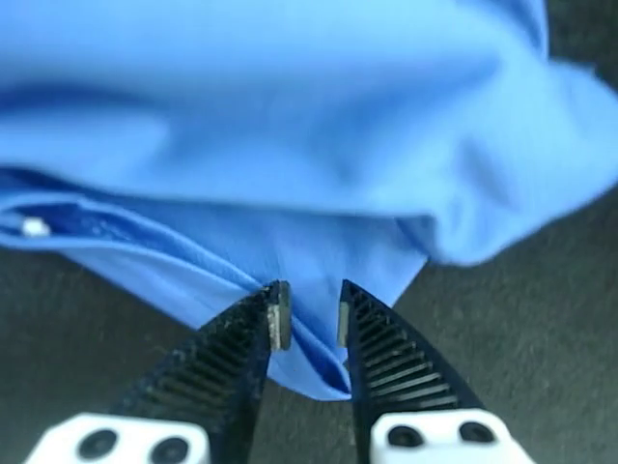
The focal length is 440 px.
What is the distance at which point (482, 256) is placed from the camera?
0.402 feet

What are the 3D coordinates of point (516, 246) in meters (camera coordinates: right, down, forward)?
(0.063, 0.007, 0.131)

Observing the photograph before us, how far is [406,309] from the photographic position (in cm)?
14.2

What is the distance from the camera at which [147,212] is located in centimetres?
12.8

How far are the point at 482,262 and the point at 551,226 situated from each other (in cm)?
2.2

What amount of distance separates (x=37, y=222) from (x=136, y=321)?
0.144 ft

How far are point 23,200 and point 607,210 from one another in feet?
0.541

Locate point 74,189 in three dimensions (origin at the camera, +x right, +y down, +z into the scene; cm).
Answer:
(-6.5, -1.0, 12.5)

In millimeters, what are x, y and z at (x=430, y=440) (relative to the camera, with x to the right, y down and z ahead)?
(21, 37, 75)

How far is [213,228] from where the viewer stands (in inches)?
5.11

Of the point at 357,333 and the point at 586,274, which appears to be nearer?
the point at 357,333

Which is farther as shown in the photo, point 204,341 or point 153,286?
point 153,286

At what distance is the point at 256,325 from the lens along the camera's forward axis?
10.9cm

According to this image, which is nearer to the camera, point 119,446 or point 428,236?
point 119,446

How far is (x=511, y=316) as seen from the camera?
0.462ft

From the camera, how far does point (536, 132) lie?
109 mm

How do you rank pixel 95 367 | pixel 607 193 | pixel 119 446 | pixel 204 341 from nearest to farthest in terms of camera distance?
pixel 119 446 → pixel 204 341 → pixel 607 193 → pixel 95 367

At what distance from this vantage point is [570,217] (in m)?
0.126

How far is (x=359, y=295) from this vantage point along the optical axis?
0.118 meters

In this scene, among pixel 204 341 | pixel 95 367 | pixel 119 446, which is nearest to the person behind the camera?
pixel 119 446

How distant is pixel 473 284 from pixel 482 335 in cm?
2.0

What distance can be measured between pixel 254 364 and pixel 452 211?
2.56 inches

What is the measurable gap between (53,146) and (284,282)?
0.072 metres
